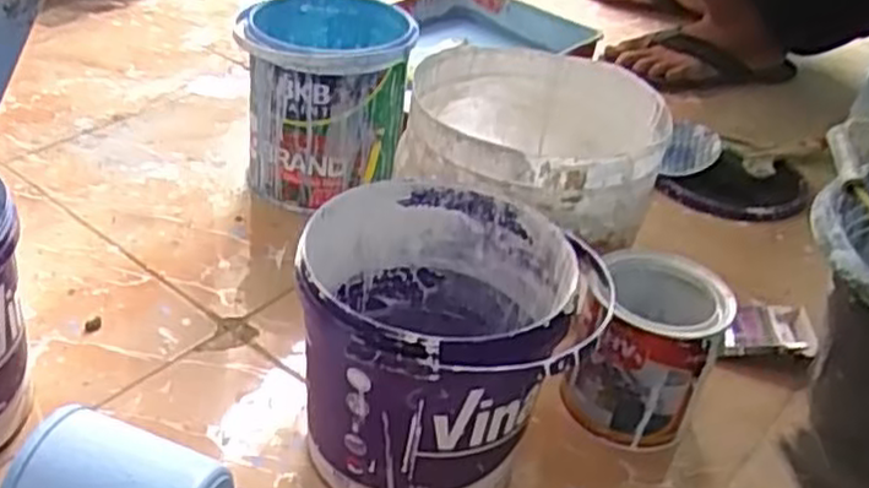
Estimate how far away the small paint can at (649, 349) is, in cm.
67.8
